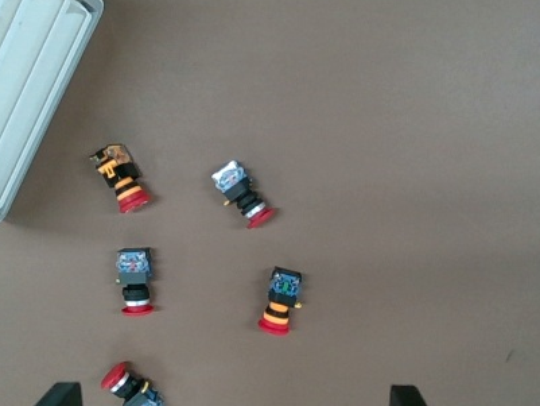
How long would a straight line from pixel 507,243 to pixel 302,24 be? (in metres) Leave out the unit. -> 0.361
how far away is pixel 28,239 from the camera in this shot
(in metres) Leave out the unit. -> 0.628
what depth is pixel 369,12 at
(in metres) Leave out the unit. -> 0.605
